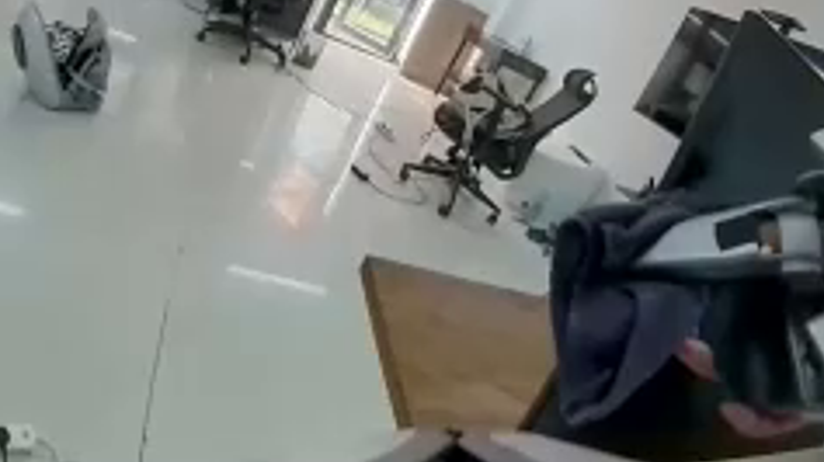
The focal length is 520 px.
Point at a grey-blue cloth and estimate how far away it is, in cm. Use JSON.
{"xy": [617, 328], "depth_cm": 26.1}
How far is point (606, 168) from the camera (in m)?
3.417
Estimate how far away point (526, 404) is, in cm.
54.4
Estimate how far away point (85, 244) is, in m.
1.290
